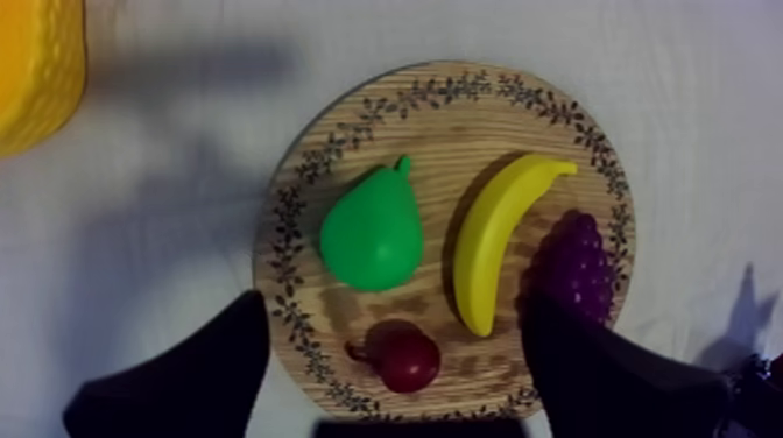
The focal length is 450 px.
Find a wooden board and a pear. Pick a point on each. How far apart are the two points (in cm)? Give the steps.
Wooden board: pixel (463, 114), depth ≈ 34.5 cm
Pear: pixel (371, 228), depth ≈ 29.6 cm
Difference in the image plane ≈ 11.3 cm
Depth difference = 34.5 - 29.6 = 4.9 cm
Distance = sqrt(difference in the image plane^2 + depth difference^2) = sqrt(11.3^2 + 4.9^2) = 12.3 cm
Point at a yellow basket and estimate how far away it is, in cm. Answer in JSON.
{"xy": [42, 23], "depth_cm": 17.6}
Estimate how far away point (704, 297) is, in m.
0.428
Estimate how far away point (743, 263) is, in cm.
43.6
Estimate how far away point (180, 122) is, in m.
0.311
